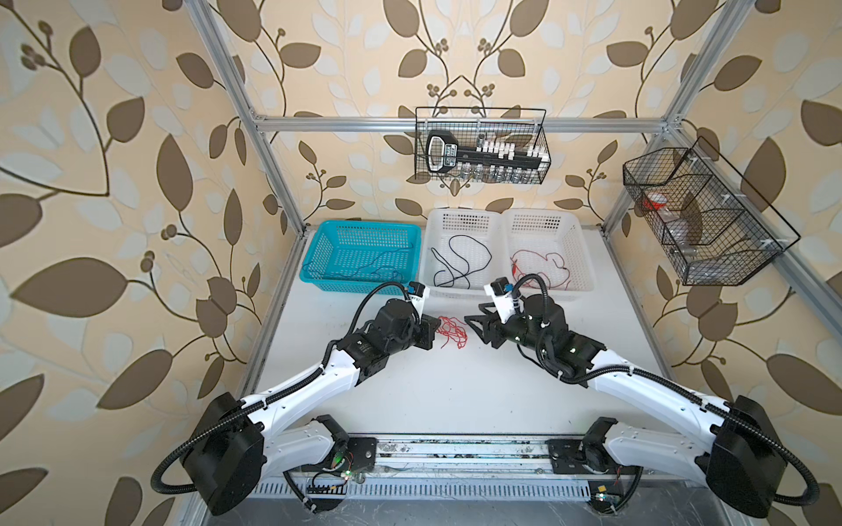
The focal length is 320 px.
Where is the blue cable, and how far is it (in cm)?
(378, 268), 109.8 cm
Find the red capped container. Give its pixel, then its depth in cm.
(656, 201), 81.8 cm
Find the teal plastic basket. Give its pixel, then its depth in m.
(360, 257), 1.137 m
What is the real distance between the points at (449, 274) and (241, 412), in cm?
74.4
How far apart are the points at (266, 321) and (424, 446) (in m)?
0.630
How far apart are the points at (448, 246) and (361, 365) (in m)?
0.669
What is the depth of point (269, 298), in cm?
107.4
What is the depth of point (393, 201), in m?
1.167
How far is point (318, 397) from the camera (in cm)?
50.4
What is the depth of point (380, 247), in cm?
114.8
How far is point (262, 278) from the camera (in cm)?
100.9
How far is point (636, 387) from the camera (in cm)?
49.9
